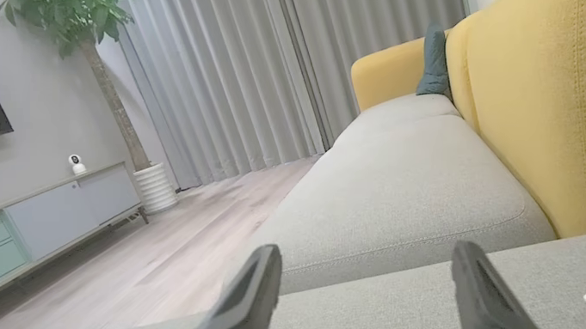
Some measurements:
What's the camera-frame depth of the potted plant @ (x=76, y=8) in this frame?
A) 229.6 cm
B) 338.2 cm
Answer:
B
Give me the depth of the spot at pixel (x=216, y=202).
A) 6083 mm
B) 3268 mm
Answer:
B
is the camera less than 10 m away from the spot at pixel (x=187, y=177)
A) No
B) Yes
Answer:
B
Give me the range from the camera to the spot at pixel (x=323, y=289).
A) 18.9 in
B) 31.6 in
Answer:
A
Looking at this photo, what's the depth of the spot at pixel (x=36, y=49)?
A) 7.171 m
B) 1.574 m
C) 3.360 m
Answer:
C
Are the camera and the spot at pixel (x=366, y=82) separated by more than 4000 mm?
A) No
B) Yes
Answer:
A
